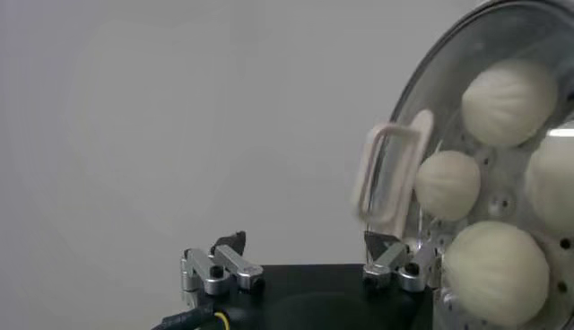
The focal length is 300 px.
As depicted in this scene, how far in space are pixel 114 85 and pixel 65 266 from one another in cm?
36.2

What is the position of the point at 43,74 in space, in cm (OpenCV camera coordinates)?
(-45.5, -17.1, 53.8)

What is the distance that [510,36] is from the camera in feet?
0.789

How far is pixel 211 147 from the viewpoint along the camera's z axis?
56.1cm

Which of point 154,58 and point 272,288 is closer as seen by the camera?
point 272,288

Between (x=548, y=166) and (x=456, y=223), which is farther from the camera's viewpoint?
(x=456, y=223)

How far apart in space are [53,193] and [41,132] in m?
0.116

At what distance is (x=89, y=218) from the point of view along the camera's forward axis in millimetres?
561

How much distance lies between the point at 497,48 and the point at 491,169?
114 mm

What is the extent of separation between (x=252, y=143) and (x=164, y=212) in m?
0.216

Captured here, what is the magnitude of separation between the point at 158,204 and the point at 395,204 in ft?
1.423

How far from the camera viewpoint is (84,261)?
567 millimetres

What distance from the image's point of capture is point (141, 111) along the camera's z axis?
0.550 m

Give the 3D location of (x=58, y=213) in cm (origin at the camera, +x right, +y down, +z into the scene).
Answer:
(-44.3, 8.8, 55.8)

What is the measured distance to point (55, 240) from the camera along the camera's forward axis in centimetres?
56.2

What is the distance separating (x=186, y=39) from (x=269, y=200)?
0.338 metres

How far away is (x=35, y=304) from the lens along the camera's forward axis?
0.568 m

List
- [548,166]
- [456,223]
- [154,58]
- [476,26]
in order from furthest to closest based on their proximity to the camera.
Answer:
[154,58] > [456,223] > [476,26] > [548,166]

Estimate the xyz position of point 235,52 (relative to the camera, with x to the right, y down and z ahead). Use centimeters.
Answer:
(-10.2, -21.5, 54.8)

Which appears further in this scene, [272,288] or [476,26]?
[476,26]

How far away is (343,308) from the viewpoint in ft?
0.444

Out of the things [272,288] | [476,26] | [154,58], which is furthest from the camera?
[154,58]

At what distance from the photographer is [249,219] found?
0.574m
